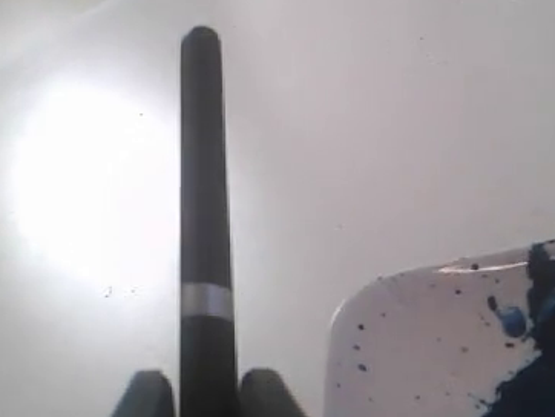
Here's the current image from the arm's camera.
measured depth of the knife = not in frame
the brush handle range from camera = 0.130 meters
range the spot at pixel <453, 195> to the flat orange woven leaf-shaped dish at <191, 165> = flat orange woven leaf-shaped dish not found
